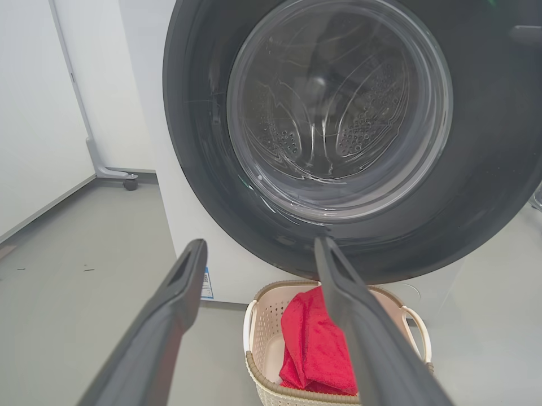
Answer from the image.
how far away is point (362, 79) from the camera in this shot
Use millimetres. Around 435 millimetres.
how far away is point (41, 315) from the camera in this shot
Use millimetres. Around 513 millimetres.
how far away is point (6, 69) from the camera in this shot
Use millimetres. Around 714 millimetres.
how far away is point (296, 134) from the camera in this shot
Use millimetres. Around 491 millimetres.
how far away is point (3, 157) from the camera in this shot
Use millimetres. Around 753 millimetres.
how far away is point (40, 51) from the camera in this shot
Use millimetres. Around 802 millimetres.
